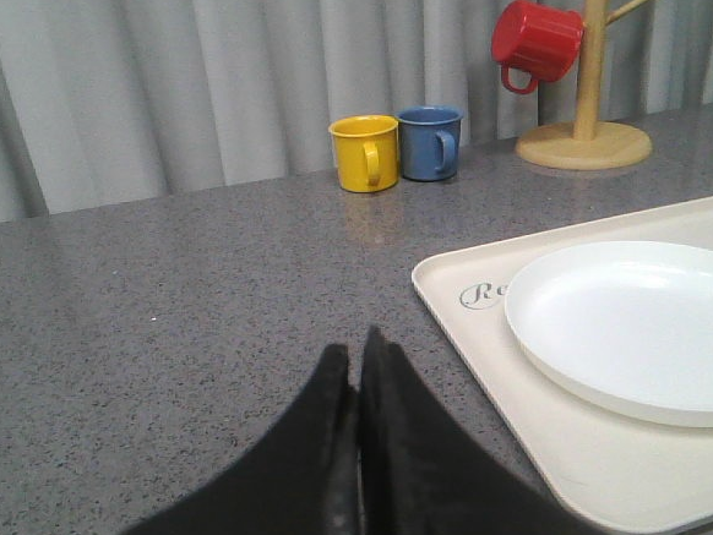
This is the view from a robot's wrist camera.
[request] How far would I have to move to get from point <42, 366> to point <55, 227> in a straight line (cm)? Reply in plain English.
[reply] A straight line from point <42, 366> to point <55, 227> would be 28 centimeters long.
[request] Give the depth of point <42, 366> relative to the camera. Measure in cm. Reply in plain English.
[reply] The camera is separated from point <42, 366> by 43 centimeters.
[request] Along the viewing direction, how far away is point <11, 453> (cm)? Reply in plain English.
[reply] Measured from the camera, point <11, 453> is 36 centimeters away.
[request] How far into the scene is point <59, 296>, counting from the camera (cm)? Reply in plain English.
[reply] Point <59, 296> is at a depth of 52 centimeters.
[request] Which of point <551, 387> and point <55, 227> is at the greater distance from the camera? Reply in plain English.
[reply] In this photo, of point <551, 387> and point <55, 227>, the more distant one is point <55, 227>.
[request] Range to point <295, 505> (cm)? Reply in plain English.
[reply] From the lens, point <295, 505> is about 7 centimeters away.
